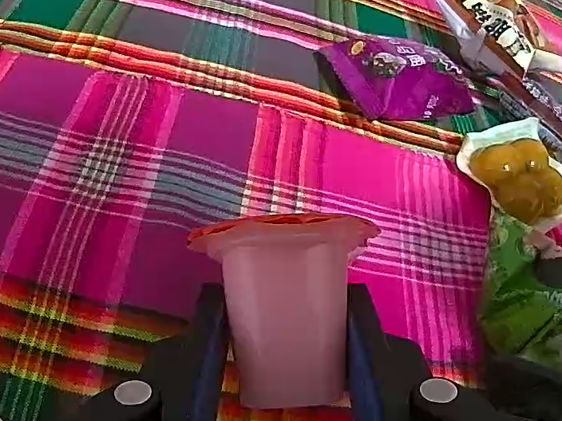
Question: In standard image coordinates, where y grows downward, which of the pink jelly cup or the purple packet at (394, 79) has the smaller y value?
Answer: The purple packet

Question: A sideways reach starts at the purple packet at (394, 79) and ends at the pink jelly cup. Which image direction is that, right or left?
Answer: Left

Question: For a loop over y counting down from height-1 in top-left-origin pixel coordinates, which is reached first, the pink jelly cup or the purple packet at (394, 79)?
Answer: The pink jelly cup

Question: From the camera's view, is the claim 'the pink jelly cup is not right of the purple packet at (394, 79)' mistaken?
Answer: No

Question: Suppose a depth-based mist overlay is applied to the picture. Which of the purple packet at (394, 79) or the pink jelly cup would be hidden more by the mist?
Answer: The purple packet

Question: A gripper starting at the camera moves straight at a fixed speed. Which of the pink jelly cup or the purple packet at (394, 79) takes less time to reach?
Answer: The pink jelly cup

